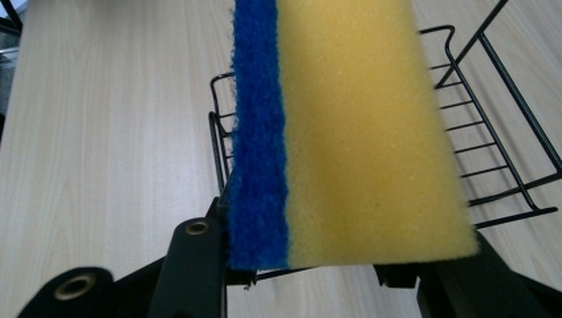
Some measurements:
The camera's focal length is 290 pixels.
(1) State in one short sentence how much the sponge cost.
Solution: The photo doesn't show what the sponge cost, so I can't tell.
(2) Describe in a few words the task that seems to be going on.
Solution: Moving a sponge over a wire rack
(3) So is the sponge at (x=345, y=133) further from the camera than 10 cm, would you say? Format: JSON
Solution: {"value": false}
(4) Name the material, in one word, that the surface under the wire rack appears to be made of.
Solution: Wood
(5) Compute the depth of pixel (x=333, y=39) in camera coordinates. In cm, please. Format: JSON
Solution: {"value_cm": 6.9}
(6) What's the depth to pixel (x=487, y=249) in cm? Format: JSON
Solution: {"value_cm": 6.7}
